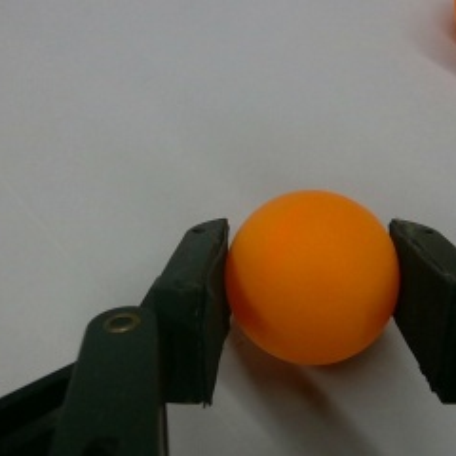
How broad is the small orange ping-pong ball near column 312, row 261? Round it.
3 centimetres
